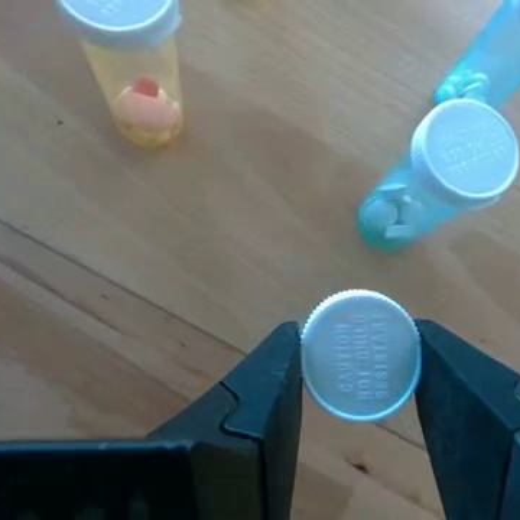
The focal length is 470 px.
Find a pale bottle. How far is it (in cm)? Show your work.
Pixel: (360, 356)
Edge pixels: (361, 289), (361, 422)
Span in pixels = 422 - 289 = 133 px
Real span ~ 2.7 cm
Depth = focal length * real span / span in pixels = 470 * 2.7 / 133 = 9.5 cm
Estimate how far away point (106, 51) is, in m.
0.109
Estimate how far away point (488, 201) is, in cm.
11.3
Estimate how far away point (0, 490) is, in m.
0.035
